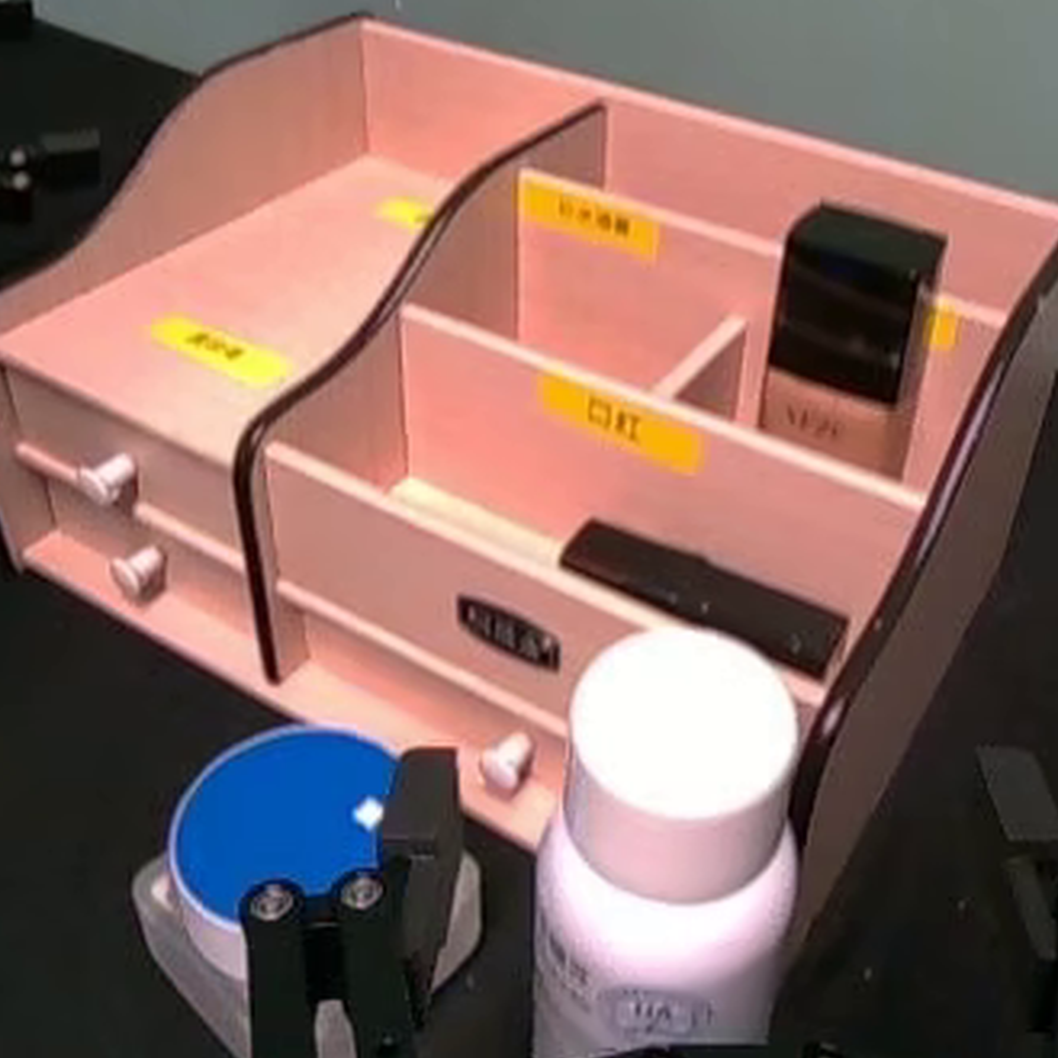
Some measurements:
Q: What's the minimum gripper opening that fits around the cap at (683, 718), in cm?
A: 3
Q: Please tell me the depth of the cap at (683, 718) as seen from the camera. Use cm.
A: 19
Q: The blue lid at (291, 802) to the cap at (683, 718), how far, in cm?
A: 13
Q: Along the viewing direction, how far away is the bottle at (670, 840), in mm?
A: 185
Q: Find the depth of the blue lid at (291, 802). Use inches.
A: 11
